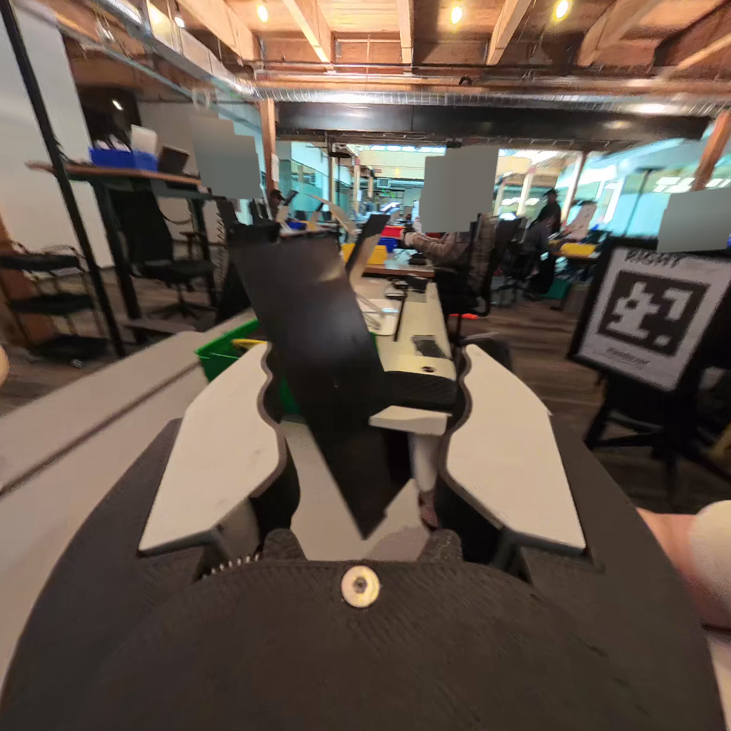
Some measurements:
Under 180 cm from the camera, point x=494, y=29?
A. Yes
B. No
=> B
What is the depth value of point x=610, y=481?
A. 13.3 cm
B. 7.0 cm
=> B
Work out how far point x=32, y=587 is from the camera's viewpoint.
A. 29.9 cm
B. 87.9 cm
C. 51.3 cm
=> A
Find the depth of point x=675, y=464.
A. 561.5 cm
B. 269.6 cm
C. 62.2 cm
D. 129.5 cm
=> D
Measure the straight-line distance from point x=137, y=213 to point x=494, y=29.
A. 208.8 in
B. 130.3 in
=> A
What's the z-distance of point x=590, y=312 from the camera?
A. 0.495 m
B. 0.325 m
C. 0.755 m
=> C
